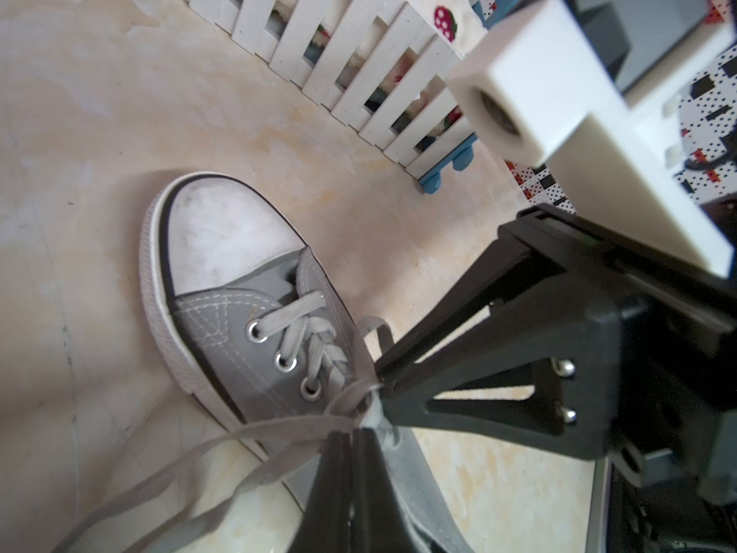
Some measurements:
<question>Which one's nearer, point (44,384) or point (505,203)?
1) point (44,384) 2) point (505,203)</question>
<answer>1</answer>
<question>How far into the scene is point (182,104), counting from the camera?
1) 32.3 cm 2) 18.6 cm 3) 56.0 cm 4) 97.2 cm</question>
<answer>2</answer>
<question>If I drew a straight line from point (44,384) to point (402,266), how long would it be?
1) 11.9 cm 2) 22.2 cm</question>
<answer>2</answer>
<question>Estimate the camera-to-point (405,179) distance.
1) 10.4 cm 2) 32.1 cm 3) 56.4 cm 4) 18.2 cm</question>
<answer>2</answer>
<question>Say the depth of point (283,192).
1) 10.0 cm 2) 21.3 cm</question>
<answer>2</answer>
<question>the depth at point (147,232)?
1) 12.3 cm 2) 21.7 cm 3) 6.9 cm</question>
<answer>1</answer>
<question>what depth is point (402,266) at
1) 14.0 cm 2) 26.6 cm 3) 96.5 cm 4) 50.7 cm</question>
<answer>2</answer>
